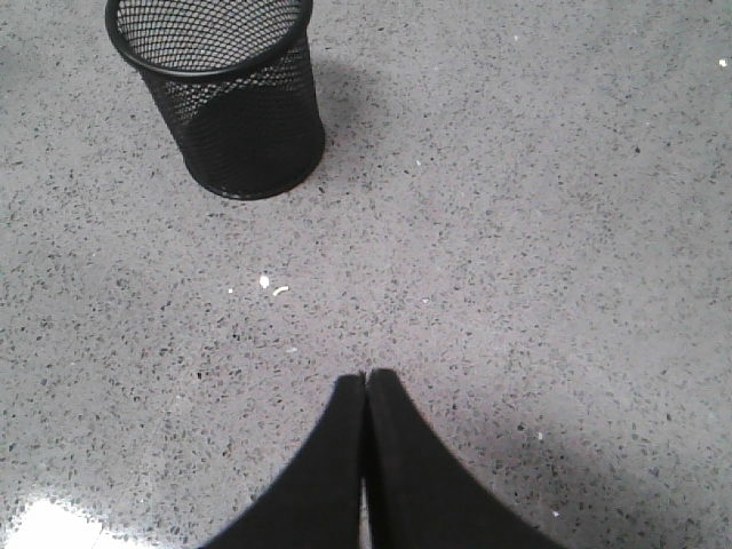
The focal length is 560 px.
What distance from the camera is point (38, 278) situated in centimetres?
29.2

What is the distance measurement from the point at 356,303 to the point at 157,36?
0.159 meters

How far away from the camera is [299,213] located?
0.309 m

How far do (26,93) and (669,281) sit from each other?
0.389 m

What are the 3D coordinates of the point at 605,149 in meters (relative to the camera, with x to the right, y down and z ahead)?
(0.136, -0.066, 0.327)

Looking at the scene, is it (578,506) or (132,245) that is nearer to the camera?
(578,506)

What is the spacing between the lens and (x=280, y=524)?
0.065 meters

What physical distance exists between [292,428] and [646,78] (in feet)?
0.976

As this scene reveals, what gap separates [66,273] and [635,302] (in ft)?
0.954

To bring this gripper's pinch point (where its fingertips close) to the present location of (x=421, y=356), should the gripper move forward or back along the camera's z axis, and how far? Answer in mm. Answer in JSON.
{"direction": "forward", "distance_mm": 154}

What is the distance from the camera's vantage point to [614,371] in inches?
10.51

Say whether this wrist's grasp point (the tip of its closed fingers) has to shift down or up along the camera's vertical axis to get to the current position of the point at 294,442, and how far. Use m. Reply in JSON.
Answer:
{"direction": "down", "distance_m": 0.049}

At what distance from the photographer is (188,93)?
0.240 metres

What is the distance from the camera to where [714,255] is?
294 mm

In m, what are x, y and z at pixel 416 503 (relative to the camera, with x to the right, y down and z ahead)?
(0.006, 0.030, 0.069)

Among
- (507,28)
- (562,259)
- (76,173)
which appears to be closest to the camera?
(562,259)

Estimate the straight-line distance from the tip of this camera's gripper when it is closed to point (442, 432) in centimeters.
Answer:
14.9

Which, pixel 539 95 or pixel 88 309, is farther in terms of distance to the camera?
pixel 539 95

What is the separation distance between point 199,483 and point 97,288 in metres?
0.114

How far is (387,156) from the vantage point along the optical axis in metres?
0.327

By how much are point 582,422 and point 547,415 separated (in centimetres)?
1.6

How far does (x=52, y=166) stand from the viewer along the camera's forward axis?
1.065 ft

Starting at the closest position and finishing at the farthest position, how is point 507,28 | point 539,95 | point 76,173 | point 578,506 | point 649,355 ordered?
point 578,506 < point 649,355 < point 76,173 < point 539,95 < point 507,28

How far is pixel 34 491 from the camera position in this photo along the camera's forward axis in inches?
9.66

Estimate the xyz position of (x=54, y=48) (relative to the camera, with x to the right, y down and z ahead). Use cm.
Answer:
(-20.6, -13.9, 36.8)

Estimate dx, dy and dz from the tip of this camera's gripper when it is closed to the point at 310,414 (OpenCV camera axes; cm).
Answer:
(-2.8, 3.8, 14.2)

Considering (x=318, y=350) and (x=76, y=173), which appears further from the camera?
(x=76, y=173)
